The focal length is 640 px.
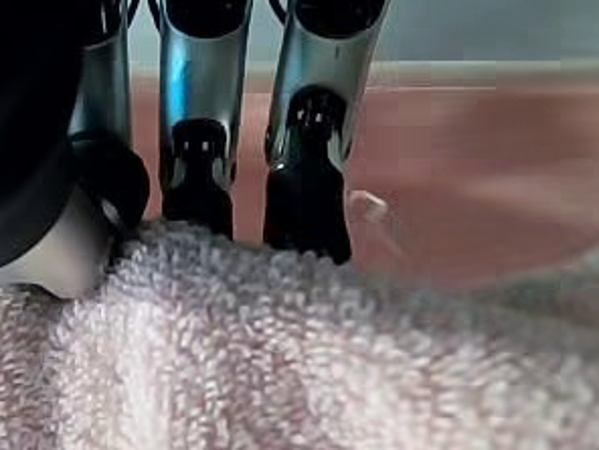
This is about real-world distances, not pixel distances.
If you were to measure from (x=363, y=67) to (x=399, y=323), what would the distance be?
0.05 meters

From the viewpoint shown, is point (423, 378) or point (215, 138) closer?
point (423, 378)

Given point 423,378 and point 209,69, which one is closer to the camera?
point 423,378

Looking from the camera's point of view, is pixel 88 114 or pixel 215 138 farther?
pixel 215 138

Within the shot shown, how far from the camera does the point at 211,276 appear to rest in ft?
0.33

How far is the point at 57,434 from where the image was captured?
9.1 centimetres

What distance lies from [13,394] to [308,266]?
5.1cm

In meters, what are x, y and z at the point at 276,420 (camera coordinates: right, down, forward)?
(-0.003, 0.030, 0.098)

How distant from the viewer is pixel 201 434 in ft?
0.31

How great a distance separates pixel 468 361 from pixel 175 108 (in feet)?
0.28

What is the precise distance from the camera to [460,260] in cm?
22.4

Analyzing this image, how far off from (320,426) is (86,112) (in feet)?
0.22

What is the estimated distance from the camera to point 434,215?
230 millimetres

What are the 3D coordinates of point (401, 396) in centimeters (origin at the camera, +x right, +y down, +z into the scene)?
(1.5, 2.6, 10.3)

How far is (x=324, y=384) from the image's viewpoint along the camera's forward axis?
0.10 m

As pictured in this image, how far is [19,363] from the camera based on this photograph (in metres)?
0.09

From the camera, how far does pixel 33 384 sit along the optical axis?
0.09 metres

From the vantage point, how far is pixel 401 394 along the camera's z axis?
10.3cm

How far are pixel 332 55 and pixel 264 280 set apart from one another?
0.05 meters

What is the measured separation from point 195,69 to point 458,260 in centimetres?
11.8

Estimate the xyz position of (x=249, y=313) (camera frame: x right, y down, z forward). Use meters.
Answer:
(-0.007, 0.013, 0.099)
